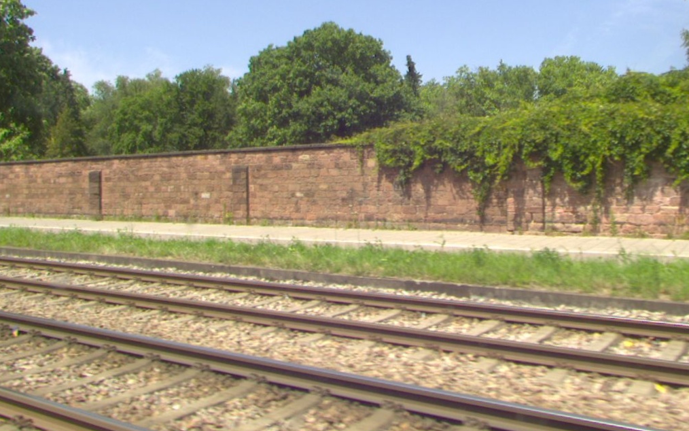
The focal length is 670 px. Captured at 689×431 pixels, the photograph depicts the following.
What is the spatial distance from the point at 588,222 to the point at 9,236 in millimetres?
13192

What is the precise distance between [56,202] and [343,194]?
13.1 metres

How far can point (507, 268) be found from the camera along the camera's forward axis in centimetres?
865

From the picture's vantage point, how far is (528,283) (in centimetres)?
835

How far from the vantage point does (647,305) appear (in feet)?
23.6

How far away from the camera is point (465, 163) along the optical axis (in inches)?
586

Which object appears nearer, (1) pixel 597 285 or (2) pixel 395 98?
(1) pixel 597 285

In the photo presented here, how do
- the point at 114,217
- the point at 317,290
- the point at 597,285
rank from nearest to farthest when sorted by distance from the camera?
1. the point at 597,285
2. the point at 317,290
3. the point at 114,217

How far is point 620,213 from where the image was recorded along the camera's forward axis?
13154 mm

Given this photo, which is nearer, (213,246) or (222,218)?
(213,246)

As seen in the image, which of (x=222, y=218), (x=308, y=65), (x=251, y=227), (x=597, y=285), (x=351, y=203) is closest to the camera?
(x=597, y=285)

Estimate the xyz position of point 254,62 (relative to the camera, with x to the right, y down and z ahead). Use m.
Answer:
(-9.39, -15.55, 70.44)

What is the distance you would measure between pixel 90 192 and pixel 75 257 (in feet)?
35.0

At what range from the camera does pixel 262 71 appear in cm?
6880

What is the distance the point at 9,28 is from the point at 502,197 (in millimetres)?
25710

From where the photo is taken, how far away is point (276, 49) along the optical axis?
72846mm

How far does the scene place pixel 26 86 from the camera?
123 ft

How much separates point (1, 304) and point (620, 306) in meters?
8.00

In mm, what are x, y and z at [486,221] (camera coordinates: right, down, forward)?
(3173, 127, 14694)

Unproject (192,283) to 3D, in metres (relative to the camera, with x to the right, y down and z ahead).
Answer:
(-2.31, 0.99, 10.50)

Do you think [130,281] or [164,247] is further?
[164,247]

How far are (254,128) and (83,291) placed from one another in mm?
59716

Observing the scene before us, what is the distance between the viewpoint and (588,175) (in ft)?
43.9
